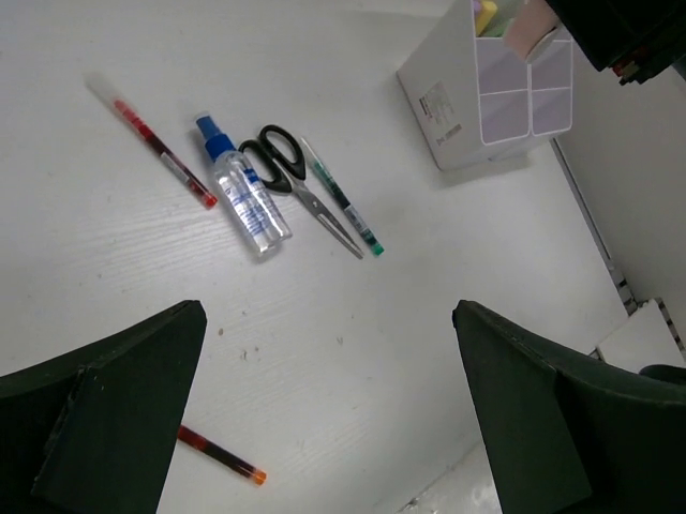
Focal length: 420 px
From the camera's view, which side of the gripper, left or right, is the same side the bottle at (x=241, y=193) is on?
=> left
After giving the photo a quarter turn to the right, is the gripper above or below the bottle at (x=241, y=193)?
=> below
